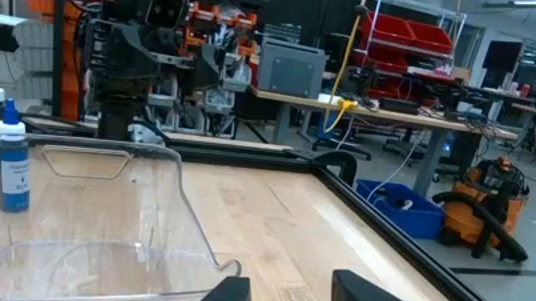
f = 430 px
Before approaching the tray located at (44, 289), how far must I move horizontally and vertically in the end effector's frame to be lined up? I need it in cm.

The gripper should go 18 cm to the left and 13 cm down.

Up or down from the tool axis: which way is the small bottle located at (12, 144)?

Move down.

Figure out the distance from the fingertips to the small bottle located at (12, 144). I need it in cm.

That's about 43 cm.

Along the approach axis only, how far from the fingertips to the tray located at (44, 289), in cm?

Approx. 21 cm.

